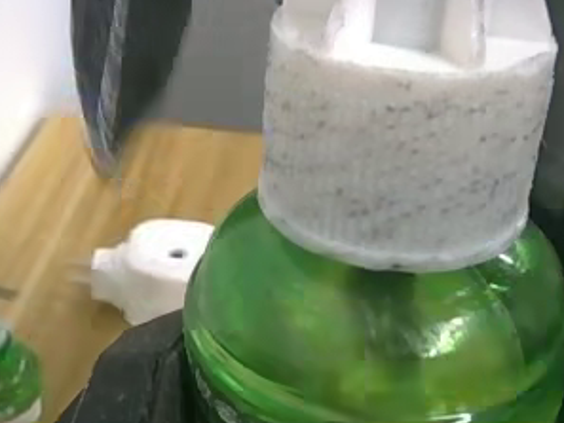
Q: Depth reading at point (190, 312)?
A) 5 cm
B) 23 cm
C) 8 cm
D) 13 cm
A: C)
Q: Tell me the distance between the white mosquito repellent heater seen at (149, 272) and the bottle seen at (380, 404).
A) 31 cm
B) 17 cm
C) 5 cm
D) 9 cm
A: A)
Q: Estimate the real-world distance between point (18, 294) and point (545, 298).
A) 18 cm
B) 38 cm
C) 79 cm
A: B)
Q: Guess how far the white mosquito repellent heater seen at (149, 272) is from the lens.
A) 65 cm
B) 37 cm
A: B)
